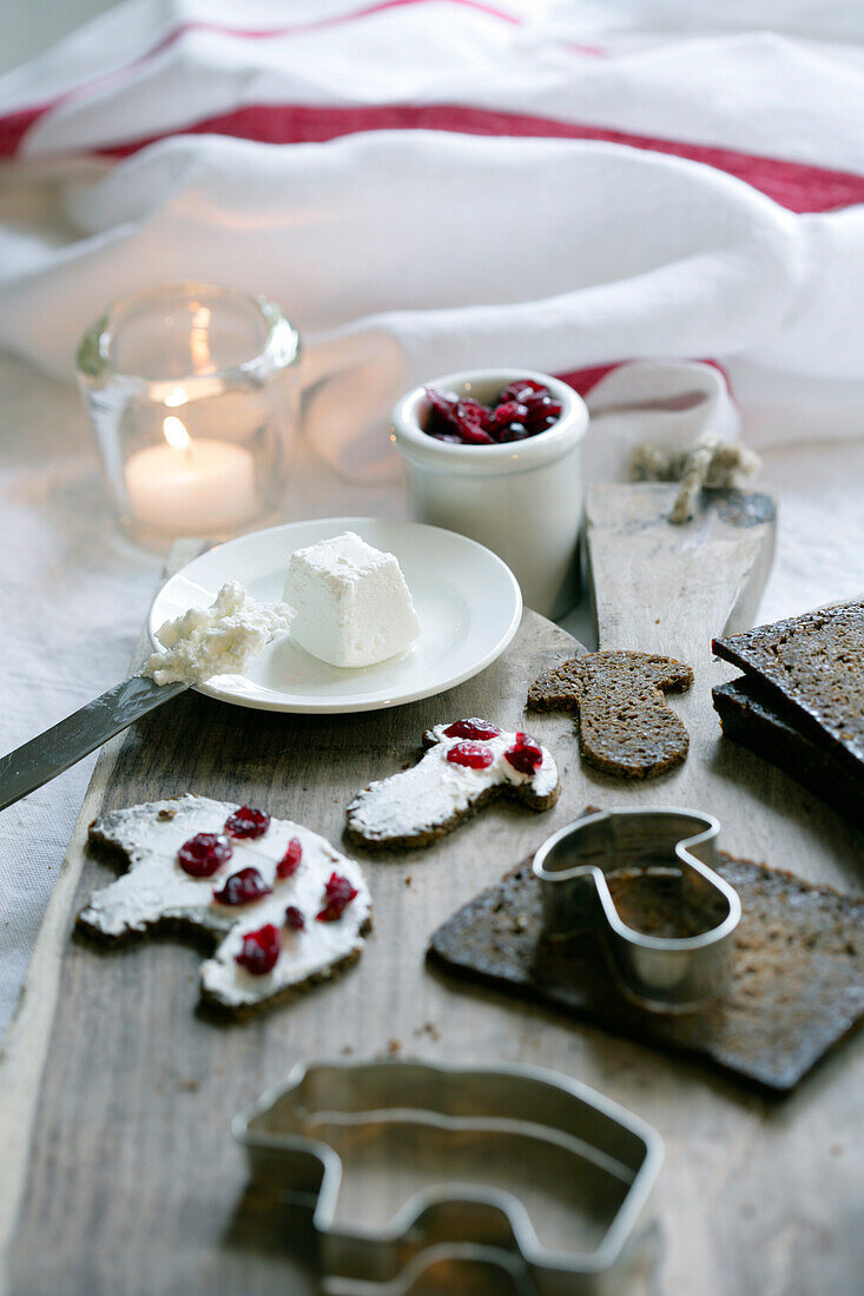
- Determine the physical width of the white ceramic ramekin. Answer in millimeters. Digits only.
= 52
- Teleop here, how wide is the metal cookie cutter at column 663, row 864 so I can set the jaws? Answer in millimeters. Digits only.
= 49
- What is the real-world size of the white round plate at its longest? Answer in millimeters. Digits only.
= 101
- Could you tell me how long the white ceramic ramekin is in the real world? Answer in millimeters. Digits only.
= 75
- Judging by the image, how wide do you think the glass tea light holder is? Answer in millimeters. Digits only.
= 69
